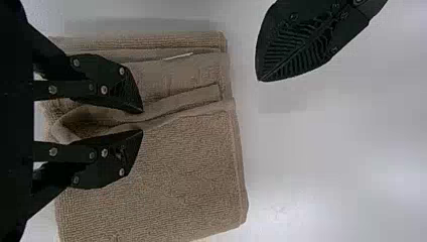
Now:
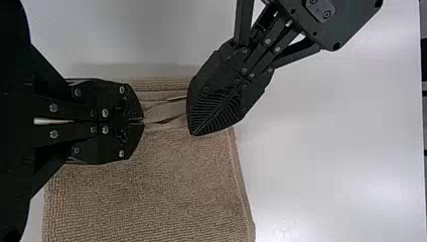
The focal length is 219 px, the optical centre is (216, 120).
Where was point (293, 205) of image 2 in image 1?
[292, 185]
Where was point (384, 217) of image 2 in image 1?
[391, 208]
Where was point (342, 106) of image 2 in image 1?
[362, 86]
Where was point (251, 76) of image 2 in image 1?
moved
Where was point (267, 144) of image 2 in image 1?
[270, 121]
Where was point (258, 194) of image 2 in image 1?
[255, 171]
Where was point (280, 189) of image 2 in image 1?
[279, 168]
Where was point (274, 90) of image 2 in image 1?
hidden
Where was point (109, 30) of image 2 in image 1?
out of view
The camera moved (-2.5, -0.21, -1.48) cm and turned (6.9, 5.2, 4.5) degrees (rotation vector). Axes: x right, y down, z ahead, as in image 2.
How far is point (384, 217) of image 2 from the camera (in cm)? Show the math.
Match in image 1: (391, 208)
Lens distortion: small
Corrected for the turn = (391, 208) rotated by (-6.9, -5.2, -4.5) degrees = (376, 220)
Shift in x = 376 - 384 = -8 px, too small to triangulate
Depth by eye ≈ 39.3 cm
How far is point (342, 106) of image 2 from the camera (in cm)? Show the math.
Match in image 1: (362, 86)
Lens distortion: small
Corrected for the turn = (362, 86) rotated by (-6.9, -5.2, -4.5) degrees = (331, 104)
Shift in x = 331 - 342 = -11 px
Pixels from centre = 331 - 216 = 115 px
Depth = (focal length * move right - pixels from centre * move ahead) / shift = (219 * (-2.5) - 115 * (-1.48)) / (-11) = (-547.5 - (-170.2)) / (-11) = -377.3 / (-11) = 34.3 cm
